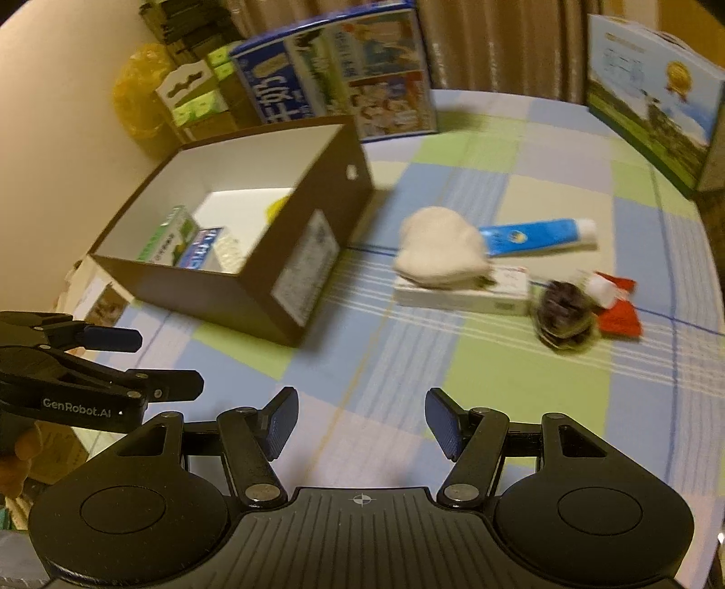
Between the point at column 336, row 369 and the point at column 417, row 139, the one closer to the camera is the point at column 336, row 369.
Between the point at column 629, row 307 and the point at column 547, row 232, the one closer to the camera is the point at column 629, row 307.
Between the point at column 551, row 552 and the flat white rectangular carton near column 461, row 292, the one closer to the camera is the point at column 551, row 552.
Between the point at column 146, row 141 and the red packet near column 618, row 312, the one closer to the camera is the red packet near column 618, row 312.
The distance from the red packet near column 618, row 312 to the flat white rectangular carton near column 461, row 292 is 15 centimetres.
